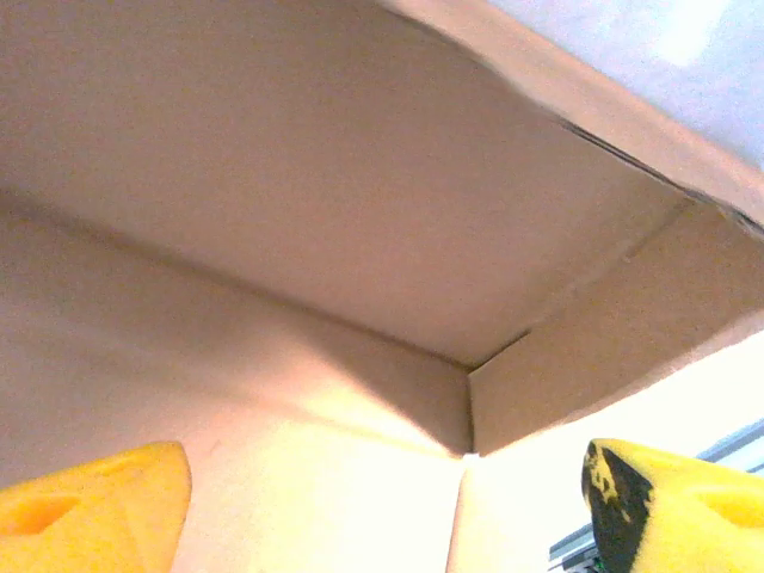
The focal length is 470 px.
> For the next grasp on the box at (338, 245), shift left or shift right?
left
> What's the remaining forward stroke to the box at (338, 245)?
about 12.2cm
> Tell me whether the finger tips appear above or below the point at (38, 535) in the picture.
above
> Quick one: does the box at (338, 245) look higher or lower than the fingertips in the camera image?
higher
